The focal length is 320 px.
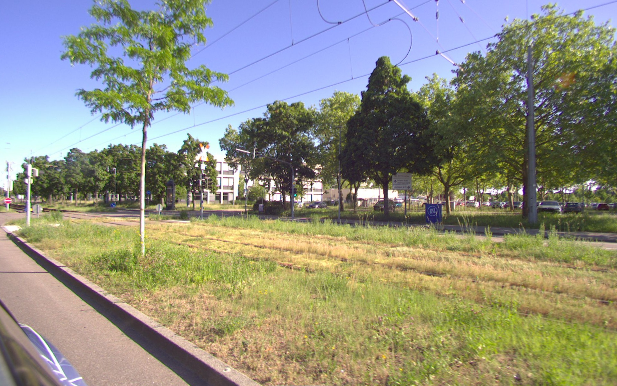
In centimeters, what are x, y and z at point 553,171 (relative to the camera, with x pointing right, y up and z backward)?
(2200, 177, -2821)

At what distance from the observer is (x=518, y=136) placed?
2454cm

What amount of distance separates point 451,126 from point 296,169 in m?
17.5

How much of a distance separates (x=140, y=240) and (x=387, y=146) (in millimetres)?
20024

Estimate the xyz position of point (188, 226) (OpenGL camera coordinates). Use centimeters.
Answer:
(-600, -177, -1673)

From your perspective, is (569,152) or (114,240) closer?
(114,240)

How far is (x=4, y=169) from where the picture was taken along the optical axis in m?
36.2

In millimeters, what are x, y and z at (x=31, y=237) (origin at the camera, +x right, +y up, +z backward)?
(-8792, -1417, -10359)

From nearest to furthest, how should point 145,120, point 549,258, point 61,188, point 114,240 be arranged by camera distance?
point 145,120 < point 549,258 < point 114,240 < point 61,188

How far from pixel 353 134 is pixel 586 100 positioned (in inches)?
618

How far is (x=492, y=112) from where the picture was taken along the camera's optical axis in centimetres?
2268

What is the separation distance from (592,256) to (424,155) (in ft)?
58.2

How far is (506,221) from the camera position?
2207 cm

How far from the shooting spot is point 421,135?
2623cm

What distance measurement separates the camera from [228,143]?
129ft

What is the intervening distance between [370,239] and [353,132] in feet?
62.2

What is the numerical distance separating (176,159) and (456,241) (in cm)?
4715

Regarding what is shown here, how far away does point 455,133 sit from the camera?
74.6 ft

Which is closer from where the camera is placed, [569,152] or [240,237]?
[240,237]

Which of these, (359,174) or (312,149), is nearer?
(359,174)

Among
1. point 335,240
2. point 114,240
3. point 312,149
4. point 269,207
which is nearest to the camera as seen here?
point 114,240

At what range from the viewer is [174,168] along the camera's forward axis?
1983 inches

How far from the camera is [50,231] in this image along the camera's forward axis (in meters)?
10.4
